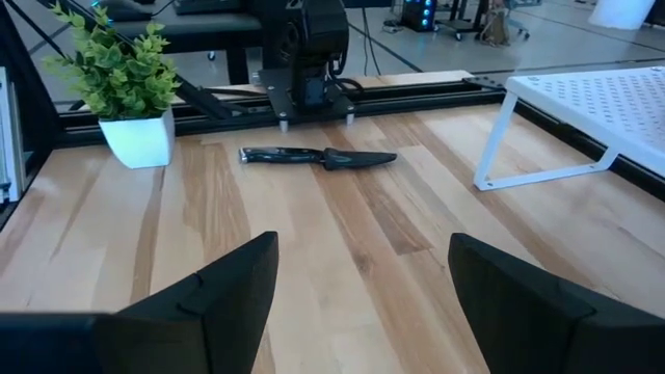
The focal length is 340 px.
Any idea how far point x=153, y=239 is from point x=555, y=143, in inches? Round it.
22

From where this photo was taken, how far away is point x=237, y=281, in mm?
73

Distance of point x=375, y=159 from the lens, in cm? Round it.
44

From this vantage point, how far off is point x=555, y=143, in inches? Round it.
20

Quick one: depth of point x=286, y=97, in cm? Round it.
55

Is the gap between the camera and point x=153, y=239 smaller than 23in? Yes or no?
Yes

